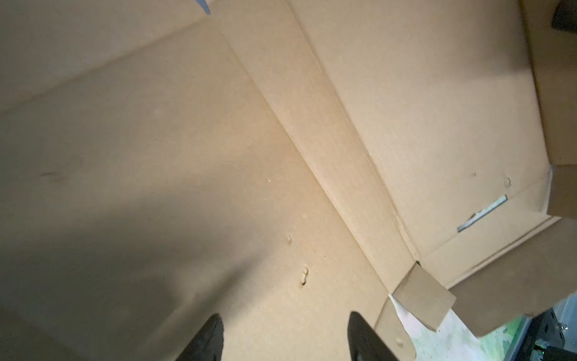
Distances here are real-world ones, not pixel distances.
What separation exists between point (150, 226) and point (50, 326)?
0.216ft

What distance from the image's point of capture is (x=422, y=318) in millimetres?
216

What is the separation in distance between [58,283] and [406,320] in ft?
0.918

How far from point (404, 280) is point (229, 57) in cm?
24.6

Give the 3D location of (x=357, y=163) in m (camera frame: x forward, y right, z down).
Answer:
(0.176, 0.056, -0.012)

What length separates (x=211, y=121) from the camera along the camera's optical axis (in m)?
0.133

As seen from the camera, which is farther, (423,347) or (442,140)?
(423,347)

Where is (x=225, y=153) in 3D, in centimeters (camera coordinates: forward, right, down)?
(13.5, -4.0, -1.5)

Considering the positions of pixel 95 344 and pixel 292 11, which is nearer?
pixel 95 344

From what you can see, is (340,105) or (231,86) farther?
(340,105)

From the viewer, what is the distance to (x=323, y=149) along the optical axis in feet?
0.541

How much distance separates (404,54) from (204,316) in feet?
0.735

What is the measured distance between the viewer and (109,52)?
0.382ft

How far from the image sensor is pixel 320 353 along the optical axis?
15.8 cm

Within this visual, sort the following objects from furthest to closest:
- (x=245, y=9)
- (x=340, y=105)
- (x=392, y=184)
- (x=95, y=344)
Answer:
(x=392, y=184), (x=340, y=105), (x=245, y=9), (x=95, y=344)

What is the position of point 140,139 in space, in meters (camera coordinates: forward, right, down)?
(0.118, -0.082, -0.021)

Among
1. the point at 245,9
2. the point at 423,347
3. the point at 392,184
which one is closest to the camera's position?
the point at 245,9

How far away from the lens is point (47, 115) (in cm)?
10.4

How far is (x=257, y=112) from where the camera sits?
14.6cm

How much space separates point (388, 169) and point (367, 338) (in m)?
0.140

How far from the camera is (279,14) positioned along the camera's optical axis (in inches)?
5.77

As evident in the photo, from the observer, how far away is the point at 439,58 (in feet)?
0.569

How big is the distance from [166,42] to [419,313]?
305 millimetres
